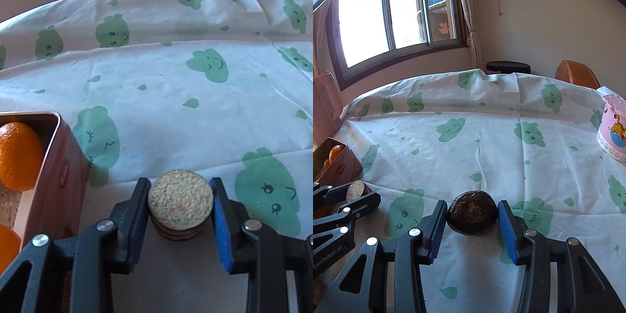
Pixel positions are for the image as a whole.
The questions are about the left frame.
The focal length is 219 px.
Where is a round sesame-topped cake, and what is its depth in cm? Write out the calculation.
Location: (180, 198)
Edge pixels: (150, 210), (211, 188)
Span in the image = √((211 - 150)² + (210 - 188)²) = 65 px
Actual span ≈ 3.2 cm
Depth = focal length × actual span / span in the image = 219 × 3.2 / 65 = 10.8 cm
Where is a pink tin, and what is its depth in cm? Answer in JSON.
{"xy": [57, 156], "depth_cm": 10.2}
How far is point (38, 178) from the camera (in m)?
0.085
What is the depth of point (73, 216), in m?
0.112
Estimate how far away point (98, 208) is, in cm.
12.5
